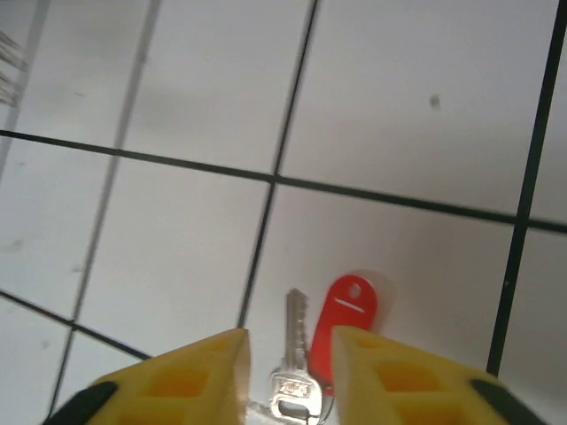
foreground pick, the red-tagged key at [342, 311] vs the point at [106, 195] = red-tagged key at [342, 311]
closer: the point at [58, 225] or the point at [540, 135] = point at [540, 135]
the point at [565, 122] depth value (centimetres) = 13
